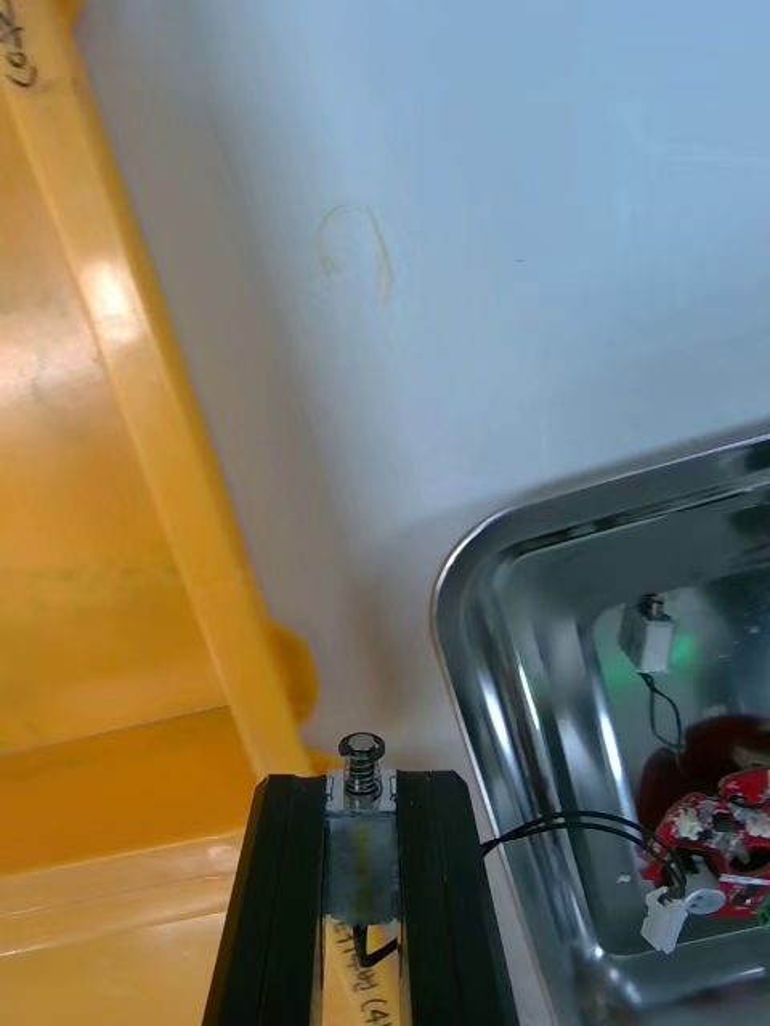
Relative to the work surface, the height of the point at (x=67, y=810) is 39 mm.
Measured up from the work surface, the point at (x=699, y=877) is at 20 mm.
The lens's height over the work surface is 222 mm.
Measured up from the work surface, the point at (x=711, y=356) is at 0 mm.
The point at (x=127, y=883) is 65 mm above the work surface.
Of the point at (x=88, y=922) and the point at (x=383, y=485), the point at (x=383, y=485) is lower.
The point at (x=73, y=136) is 68 mm above the work surface.
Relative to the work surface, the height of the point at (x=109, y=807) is 43 mm.
